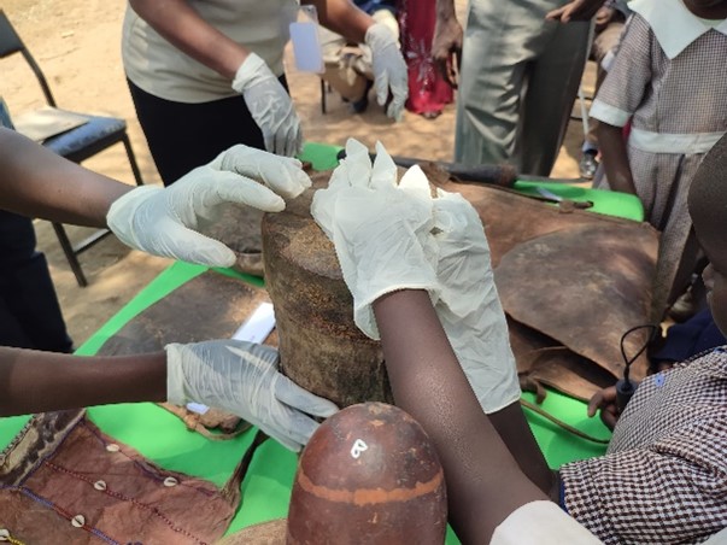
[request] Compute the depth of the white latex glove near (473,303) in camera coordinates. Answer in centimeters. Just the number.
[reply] 87.1
